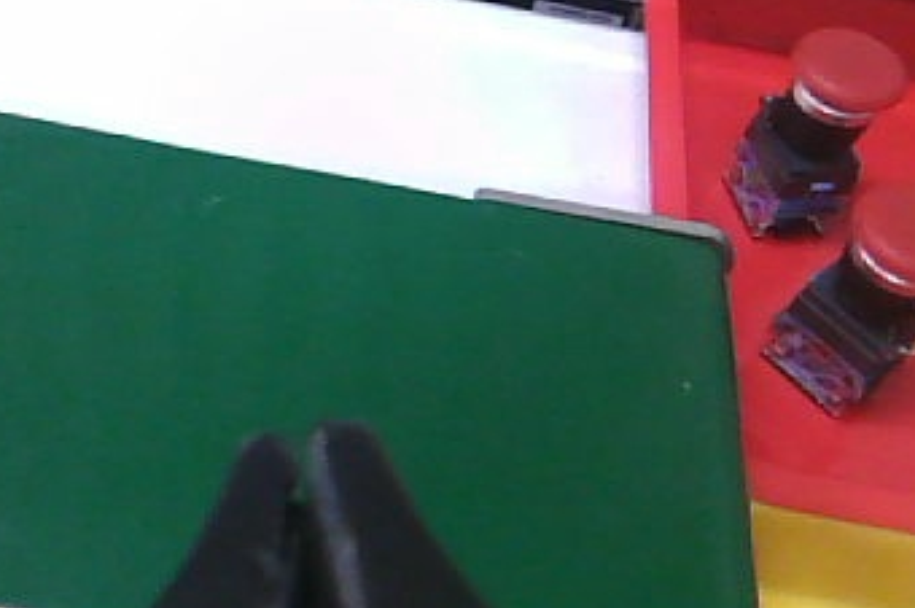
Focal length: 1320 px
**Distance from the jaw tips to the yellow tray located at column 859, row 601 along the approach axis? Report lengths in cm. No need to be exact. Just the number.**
23

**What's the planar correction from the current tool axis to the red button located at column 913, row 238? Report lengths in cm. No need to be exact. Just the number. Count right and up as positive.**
[18, -9]

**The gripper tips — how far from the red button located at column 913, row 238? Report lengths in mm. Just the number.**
335

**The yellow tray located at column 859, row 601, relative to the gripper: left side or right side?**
right

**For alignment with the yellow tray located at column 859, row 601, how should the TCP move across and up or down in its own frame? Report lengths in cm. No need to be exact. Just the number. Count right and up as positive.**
[16, -19]

